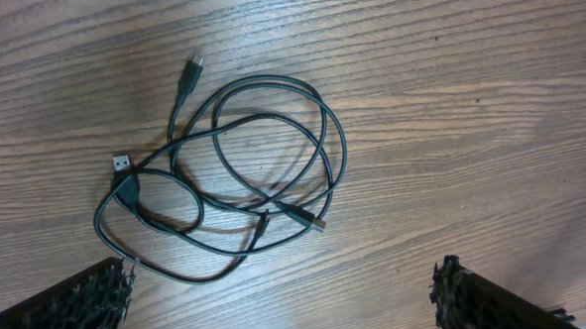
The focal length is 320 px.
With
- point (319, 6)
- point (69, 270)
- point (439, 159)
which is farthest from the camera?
point (439, 159)

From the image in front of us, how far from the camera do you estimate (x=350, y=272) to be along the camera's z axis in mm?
372

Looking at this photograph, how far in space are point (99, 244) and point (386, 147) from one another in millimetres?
284

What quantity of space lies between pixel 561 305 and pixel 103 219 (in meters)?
0.648

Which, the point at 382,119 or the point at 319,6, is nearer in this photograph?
the point at 319,6

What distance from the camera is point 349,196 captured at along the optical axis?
1.092ft

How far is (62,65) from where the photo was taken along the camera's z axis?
22.8 centimetres

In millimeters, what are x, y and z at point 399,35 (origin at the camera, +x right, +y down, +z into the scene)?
(92, -113, 281)

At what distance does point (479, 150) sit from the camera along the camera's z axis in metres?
0.351

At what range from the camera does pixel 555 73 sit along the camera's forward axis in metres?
0.337

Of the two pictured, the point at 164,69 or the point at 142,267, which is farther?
the point at 142,267

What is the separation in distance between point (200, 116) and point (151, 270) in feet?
0.513

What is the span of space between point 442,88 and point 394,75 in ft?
0.182

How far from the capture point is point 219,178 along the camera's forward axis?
290mm

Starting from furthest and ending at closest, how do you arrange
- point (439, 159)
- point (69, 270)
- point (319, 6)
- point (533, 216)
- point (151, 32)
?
point (533, 216) > point (439, 159) > point (69, 270) > point (319, 6) > point (151, 32)

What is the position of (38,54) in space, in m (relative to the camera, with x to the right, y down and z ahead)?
(-0.181, -0.078, 0.222)

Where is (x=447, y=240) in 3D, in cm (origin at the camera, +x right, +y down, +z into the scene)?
(18.6, 9.1, 39.1)

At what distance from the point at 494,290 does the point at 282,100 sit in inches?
8.89

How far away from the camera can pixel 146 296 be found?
0.319 m

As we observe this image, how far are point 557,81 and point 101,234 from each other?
47.0 centimetres

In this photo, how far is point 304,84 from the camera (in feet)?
0.875

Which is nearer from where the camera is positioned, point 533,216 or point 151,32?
point 151,32

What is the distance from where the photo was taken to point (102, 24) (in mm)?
225
